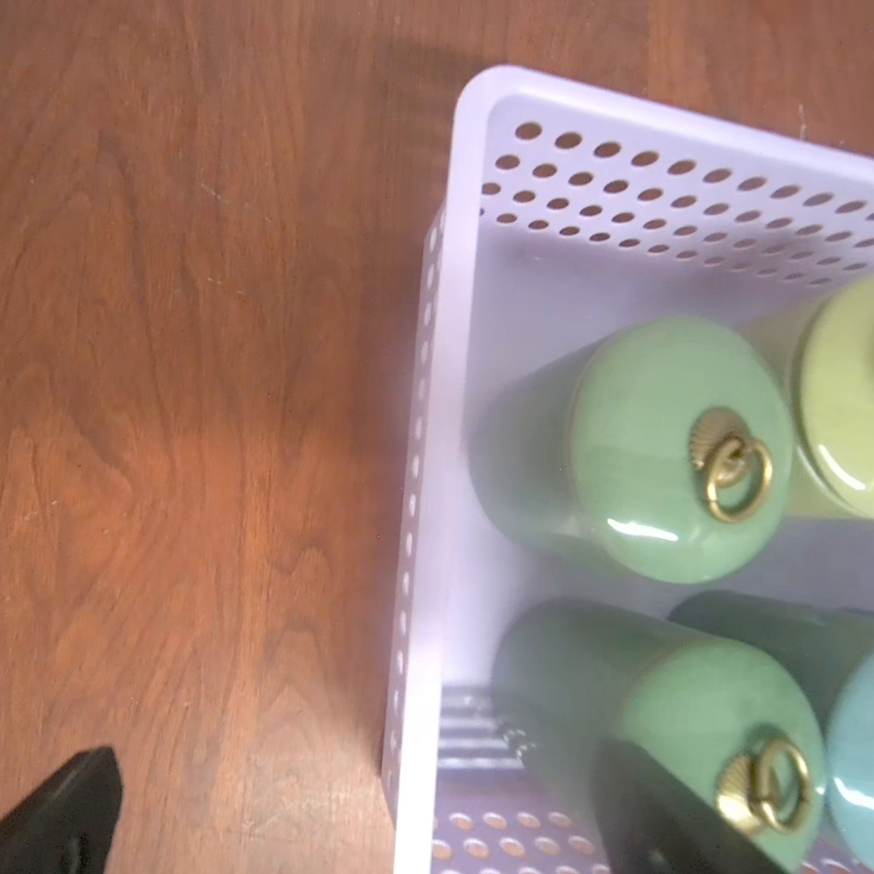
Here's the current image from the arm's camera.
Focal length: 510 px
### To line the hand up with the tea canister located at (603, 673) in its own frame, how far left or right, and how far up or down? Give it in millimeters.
81 mm right, 47 mm down.

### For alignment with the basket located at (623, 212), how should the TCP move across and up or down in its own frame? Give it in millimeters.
113 mm right, 80 mm up.

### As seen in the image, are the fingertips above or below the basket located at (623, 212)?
Below.

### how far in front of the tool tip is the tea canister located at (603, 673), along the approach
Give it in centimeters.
~6.2 cm.

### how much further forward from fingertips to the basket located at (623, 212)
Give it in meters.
~0.180 m.

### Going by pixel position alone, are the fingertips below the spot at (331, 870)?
No.

